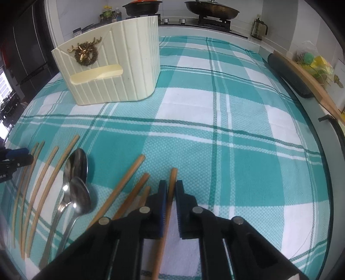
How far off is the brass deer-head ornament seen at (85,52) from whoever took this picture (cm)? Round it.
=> 11 cm
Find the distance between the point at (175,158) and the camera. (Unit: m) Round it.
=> 0.14 m
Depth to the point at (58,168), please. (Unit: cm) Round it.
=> 13 cm
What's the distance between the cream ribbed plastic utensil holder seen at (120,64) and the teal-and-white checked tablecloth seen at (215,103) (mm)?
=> 143 mm
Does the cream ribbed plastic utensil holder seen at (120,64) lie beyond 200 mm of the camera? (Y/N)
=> N
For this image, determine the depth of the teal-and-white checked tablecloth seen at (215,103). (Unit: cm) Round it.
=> 18 cm
